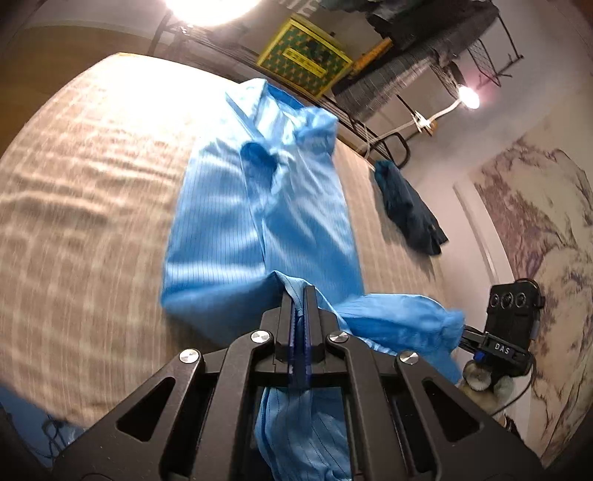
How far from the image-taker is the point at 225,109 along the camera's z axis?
0.38 metres

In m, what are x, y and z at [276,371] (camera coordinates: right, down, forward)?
(-0.007, 0.046, 0.067)

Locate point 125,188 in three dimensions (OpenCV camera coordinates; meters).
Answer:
(-0.204, -0.055, 0.210)

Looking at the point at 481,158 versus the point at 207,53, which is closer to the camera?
the point at 207,53

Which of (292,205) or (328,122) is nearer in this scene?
(292,205)

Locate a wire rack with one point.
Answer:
[483, 62]

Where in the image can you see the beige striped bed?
(92, 222)

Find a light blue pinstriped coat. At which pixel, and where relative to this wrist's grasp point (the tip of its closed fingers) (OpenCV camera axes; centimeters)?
(259,222), offset (-4.8, -5.1, 16.2)

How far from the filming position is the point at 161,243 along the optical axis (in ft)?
0.71

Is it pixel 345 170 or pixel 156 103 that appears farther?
pixel 345 170

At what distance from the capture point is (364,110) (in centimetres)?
88.2

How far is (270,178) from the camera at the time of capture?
0.33 metres

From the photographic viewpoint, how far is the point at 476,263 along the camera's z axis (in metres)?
1.02

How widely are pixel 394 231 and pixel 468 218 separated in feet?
3.16

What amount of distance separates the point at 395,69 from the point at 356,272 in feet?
2.84

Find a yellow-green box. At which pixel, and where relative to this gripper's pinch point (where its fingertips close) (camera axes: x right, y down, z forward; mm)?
(304, 59), offset (28, -791, 643)

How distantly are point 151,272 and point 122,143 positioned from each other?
7.59 inches

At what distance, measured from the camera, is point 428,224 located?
2.053ft

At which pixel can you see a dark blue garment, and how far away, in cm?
(407, 211), 56.7 cm

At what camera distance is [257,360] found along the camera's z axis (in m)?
0.07

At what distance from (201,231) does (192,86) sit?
13.50 inches

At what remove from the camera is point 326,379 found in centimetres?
6.6
